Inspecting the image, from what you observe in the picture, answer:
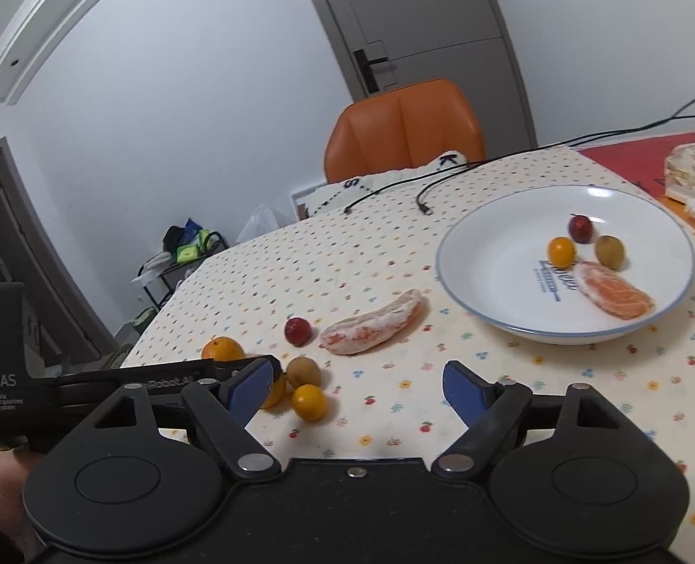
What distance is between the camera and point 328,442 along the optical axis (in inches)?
7.89

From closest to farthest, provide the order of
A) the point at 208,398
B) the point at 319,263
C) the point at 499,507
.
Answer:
the point at 499,507
the point at 208,398
the point at 319,263

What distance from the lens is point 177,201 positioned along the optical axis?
74.16 inches

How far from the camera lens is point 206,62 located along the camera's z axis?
1447 millimetres

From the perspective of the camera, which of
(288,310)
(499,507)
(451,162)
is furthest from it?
(451,162)

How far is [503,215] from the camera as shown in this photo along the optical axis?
296 millimetres

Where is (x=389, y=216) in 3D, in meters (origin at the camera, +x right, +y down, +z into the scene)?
(0.058, -0.091, 0.470)

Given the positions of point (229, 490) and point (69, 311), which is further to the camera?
point (69, 311)

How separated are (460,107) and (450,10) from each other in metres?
1.05

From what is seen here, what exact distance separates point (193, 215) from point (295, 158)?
2.419 feet

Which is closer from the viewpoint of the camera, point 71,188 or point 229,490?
point 229,490

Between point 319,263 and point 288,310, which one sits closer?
point 288,310

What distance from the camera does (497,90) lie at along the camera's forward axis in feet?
4.70

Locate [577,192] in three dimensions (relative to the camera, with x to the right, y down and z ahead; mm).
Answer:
(220, -87, 266)

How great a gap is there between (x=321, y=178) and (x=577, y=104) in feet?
4.34

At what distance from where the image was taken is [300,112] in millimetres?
1599

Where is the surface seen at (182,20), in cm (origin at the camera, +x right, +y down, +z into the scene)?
(-92.1, -143.3, 129.6)

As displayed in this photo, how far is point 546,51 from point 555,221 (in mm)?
1334

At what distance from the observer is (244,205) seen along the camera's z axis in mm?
1888

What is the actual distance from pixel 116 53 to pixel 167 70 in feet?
1.47

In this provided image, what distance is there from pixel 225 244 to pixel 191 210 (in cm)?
30.5

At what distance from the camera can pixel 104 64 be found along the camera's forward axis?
139.0 centimetres

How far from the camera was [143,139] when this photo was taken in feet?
5.49
